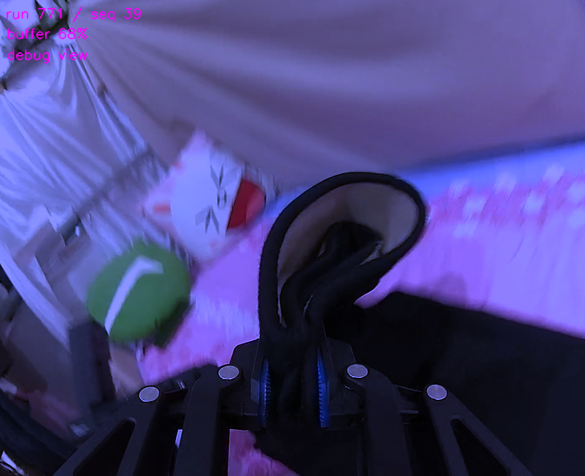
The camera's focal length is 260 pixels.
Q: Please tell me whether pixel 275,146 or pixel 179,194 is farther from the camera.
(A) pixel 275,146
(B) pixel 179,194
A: B
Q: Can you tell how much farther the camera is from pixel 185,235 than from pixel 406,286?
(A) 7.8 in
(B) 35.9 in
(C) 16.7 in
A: C
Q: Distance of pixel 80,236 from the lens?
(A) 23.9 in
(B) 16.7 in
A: A
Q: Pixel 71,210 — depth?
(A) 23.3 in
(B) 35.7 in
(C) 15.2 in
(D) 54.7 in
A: A
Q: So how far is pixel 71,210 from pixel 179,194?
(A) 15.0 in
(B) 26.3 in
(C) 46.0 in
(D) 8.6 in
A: A
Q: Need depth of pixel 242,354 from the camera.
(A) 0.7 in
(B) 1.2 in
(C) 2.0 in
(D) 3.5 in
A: D
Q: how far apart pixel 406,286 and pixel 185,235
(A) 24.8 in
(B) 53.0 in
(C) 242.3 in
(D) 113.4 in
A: A
